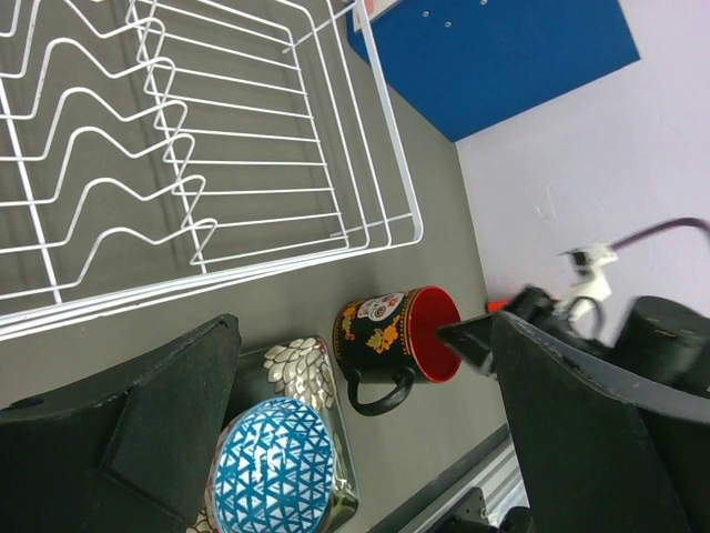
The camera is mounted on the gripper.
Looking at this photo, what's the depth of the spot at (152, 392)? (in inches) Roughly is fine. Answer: About 4 in.
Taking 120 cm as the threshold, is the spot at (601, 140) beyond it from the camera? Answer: no
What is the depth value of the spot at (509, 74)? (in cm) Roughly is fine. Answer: 66 cm, roughly.
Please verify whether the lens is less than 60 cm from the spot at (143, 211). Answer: yes
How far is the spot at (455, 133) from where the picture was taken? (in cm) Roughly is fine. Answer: 79 cm from the camera.
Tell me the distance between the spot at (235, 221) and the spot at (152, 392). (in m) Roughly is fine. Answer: Roughly 0.36 m in a straight line.
